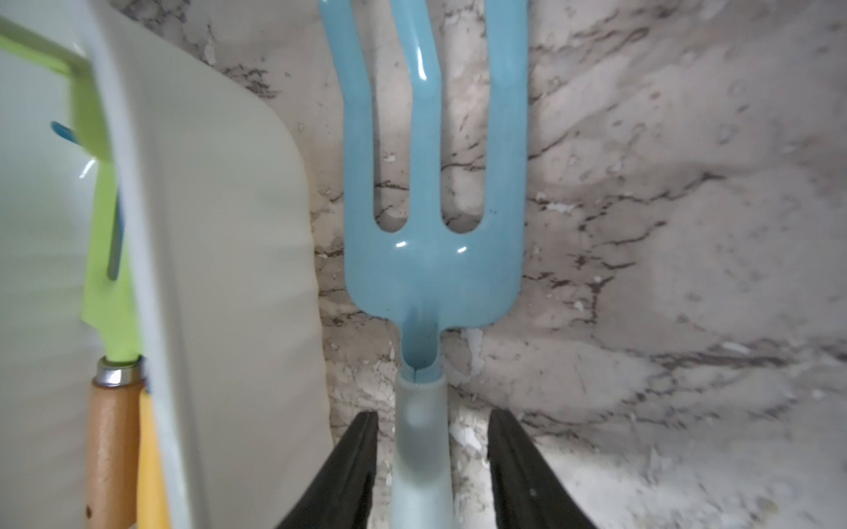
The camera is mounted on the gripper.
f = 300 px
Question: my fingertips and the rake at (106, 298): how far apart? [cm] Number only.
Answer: 16.1

